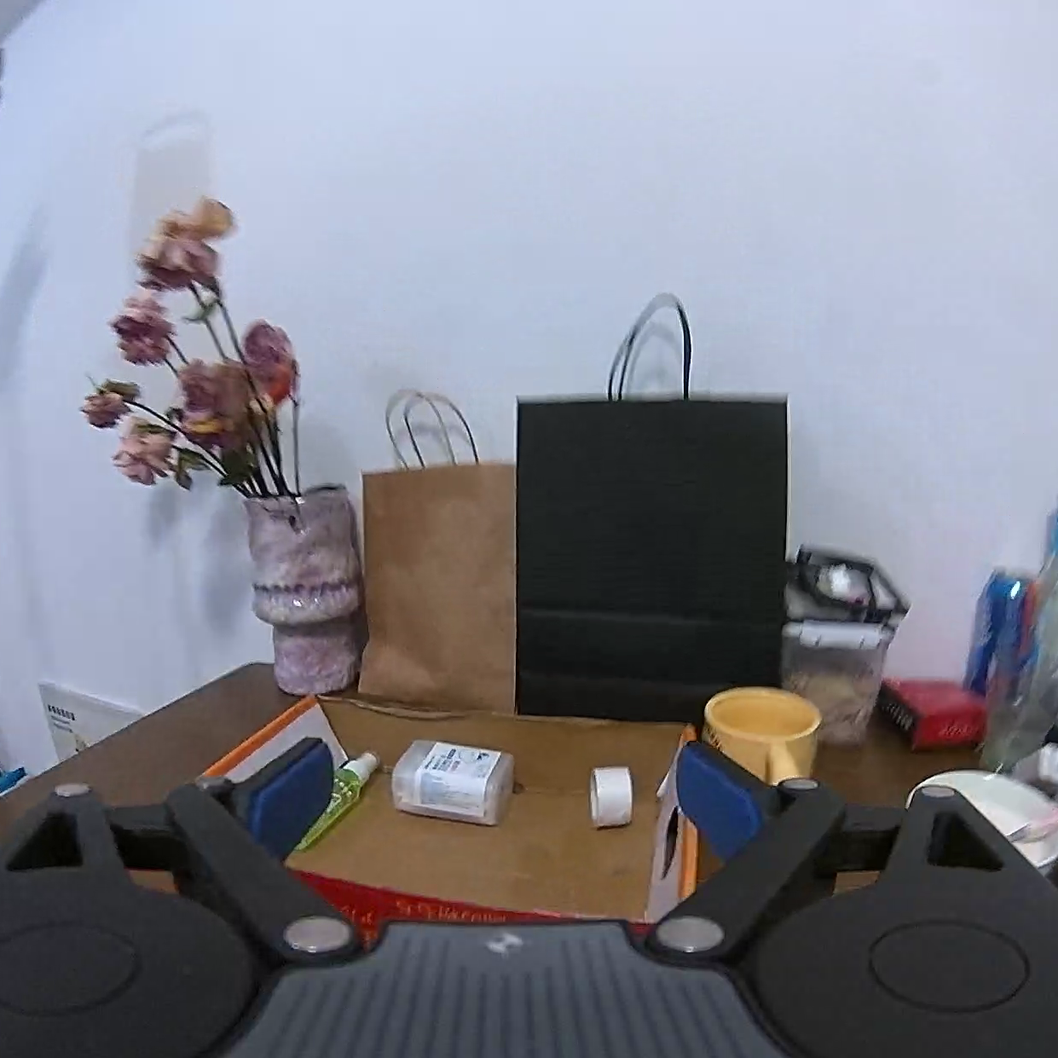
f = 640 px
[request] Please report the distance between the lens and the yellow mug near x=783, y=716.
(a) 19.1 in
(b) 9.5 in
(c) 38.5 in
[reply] (a)
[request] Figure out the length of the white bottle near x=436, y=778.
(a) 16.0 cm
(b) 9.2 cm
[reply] (b)
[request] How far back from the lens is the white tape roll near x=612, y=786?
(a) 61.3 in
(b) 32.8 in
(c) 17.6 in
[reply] (c)
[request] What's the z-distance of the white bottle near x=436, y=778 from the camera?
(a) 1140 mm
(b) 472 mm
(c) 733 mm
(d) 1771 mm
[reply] (b)
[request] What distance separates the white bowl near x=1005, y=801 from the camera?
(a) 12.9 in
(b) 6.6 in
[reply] (a)
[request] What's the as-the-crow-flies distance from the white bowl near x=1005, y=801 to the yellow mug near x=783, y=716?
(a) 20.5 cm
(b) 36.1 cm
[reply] (a)
